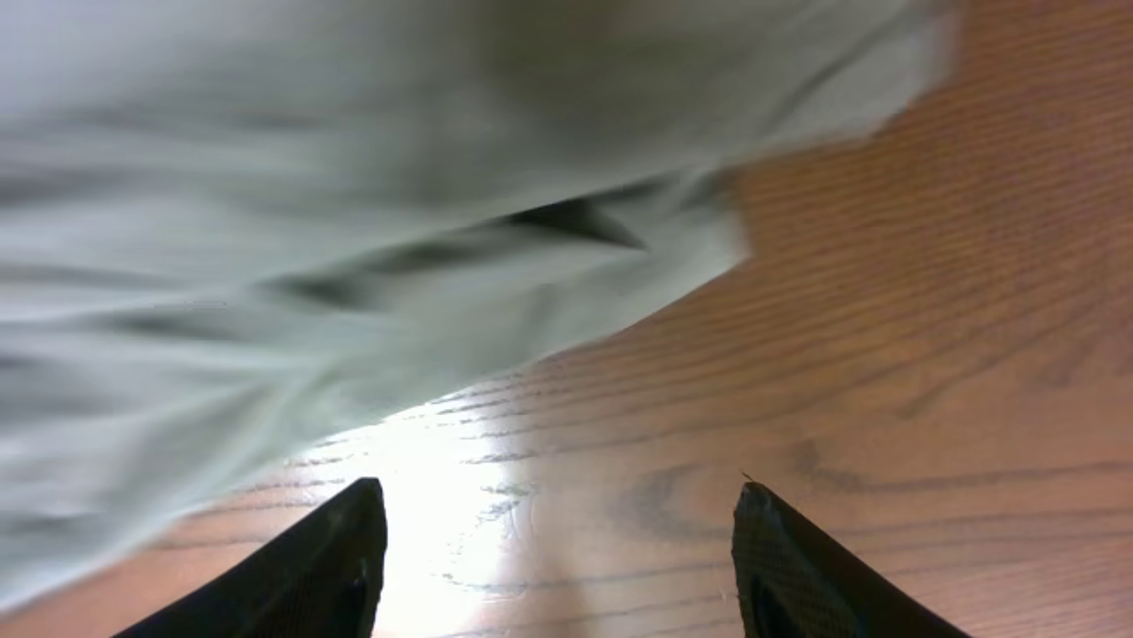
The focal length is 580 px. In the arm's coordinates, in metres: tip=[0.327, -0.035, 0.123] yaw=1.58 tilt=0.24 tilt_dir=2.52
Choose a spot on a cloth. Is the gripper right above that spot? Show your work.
Cloth: at (351, 197)
Going straight down, the gripper lands at: (513, 324)
Error right in the picture ≈ -0.058 m
Error up in the picture ≈ 0.049 m
Picture right, in the arm's axes = (cos(yaw), sin(yaw)) = (cos(1.58), sin(1.58)) = (-0.009, 1.000)
Picture up, in the arm's axes = (-sin(yaw), cos(yaw)) = (-1.000, -0.009)
Move = error right · picture right + error up · picture up = -0.058 · (-0.009, 1.000) + 0.049 · (-1.000, -0.009) = (-0.048, -0.058) m
Target = tip + move = (0.327, -0.035) + (-0.048, -0.058) = (0.279, -0.093) m
Length of the move = √((-0.048)² + (-0.058)²) = 0.075 m
Lined up (within 0.02 m)? 0.075 ≥ 0.02, so no
